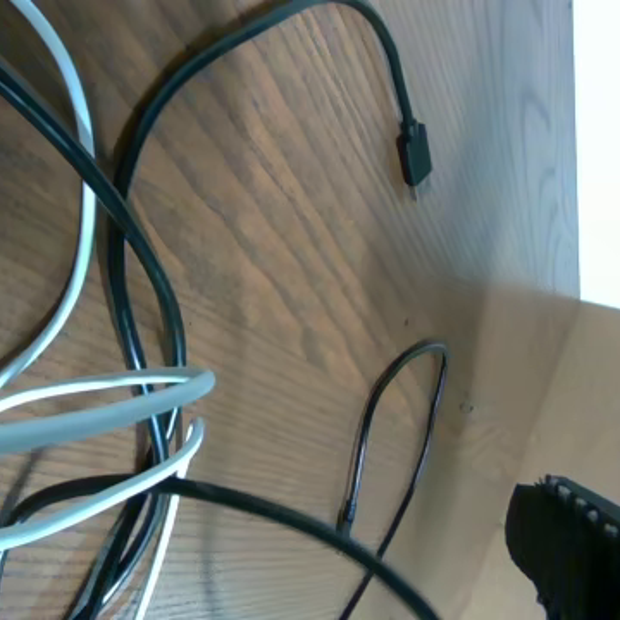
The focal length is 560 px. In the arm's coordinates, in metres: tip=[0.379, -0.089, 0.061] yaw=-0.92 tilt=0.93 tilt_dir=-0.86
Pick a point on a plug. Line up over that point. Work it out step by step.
Plug: pixel (414, 152)
Where the gripper would land: (14, 378)
Offset right in the picture: about 0.201 m
Offset up in the picture: about 0.034 m
Picture right, in the arm's axes = (cos(yaw), sin(yaw)) = (cos(-0.92), sin(-0.92)) = (0.606, -0.796)
Picture up, in the arm's axes = (-sin(yaw), cos(yaw)) = (0.796, 0.606)
Move = offset right * picture right + offset up * picture up = 0.201 * (0.606, -0.796) + 0.034 * (0.796, 0.606) = (0.149, -0.139) m
Target = tip + move = (0.379, -0.089) + (0.149, -0.139) = (0.528, -0.228) m
Distance to move = sqrt(0.149^2 + (-0.139)^2) = 0.204 m
Lined up before moving (within 0.02 m)? 0.204 >= 0.02, so no
